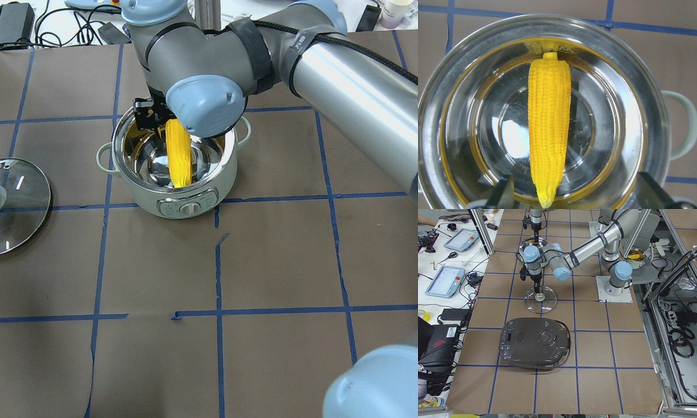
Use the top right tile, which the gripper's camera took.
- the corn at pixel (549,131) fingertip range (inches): 3
